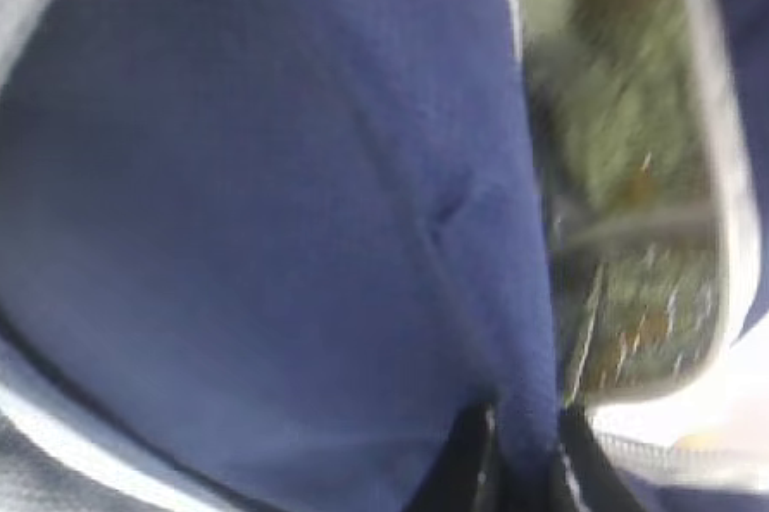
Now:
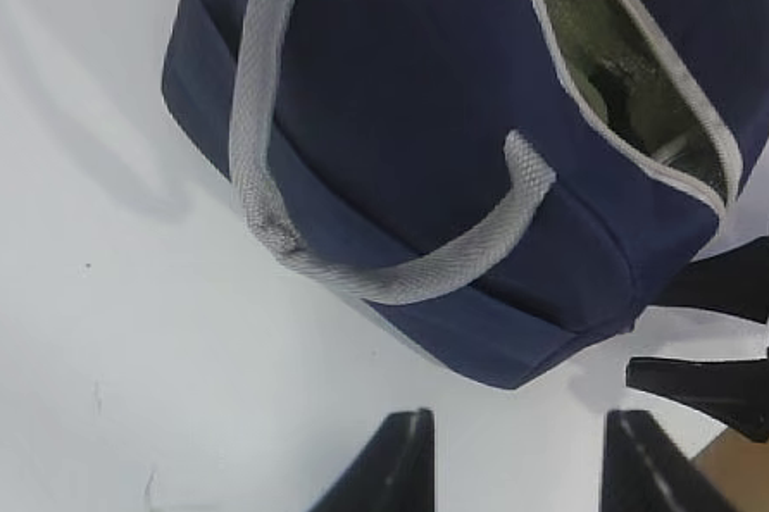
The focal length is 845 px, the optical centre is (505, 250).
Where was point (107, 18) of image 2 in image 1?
out of view
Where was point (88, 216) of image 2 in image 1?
out of view
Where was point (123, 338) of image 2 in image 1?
out of view
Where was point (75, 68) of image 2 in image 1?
out of view
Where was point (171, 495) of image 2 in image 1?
out of view
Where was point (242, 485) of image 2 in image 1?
out of view
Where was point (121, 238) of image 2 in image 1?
out of view
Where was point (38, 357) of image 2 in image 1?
out of view
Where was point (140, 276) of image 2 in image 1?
out of view
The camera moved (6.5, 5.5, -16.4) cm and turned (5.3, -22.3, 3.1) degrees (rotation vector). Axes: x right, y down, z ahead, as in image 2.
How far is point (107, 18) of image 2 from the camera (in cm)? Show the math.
Match in image 1: out of view, so can't triangulate
Estimated depth ≈ 44.3 cm
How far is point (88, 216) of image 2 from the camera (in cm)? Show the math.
Match in image 1: out of view, so can't triangulate
Estimated depth ≈ 41.5 cm
